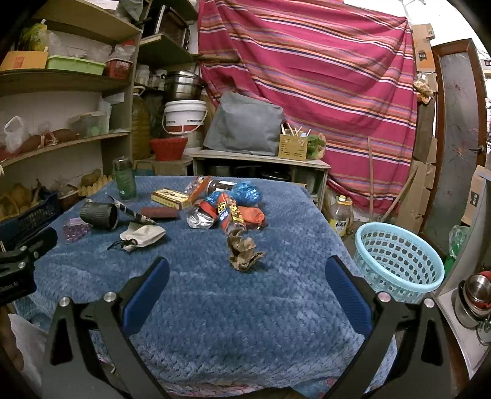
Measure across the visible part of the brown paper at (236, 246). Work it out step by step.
Actual span: about 5.2 cm
Edge pixels: (227, 236), (253, 264)
Apparent span = sqrt((253 - 227)^2 + (264 - 236)^2) = 38 px
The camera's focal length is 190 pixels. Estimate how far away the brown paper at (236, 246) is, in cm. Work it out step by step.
Depth = focal length * actual span / apparent span = 190 * 5.2 / 38 = 26.0 cm
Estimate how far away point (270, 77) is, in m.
1.14
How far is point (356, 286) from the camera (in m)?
0.07
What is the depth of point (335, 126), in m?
1.23
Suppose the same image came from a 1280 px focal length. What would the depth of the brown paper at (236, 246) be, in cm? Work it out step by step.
Depth = focal length * actual span / apparent span = 1280 * 5.2 / 38 = 175.2 cm
